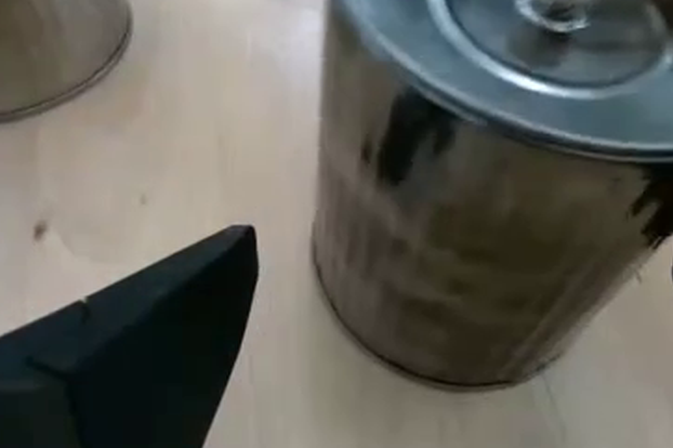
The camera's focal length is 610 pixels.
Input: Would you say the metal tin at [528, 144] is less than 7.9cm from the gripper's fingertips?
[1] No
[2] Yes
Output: [2]
